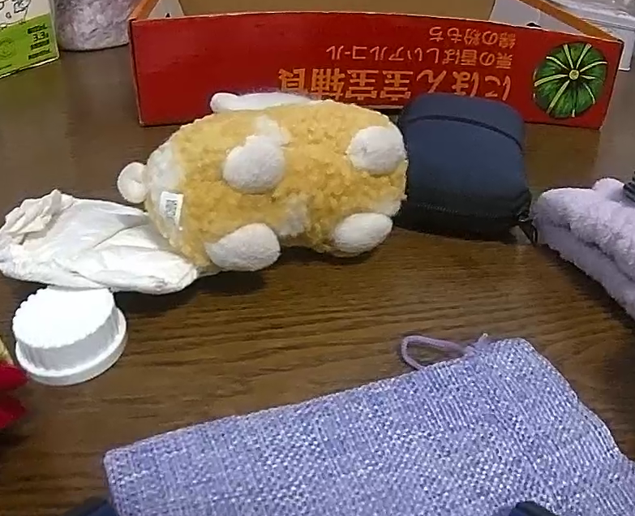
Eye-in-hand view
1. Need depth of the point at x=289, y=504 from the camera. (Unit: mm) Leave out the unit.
148
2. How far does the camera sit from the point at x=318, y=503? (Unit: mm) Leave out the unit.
149
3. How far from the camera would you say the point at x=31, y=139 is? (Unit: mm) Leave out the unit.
371
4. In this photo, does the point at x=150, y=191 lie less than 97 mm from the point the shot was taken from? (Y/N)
N
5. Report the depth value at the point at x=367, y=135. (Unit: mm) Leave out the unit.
220
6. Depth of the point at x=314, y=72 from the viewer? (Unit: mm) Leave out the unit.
364
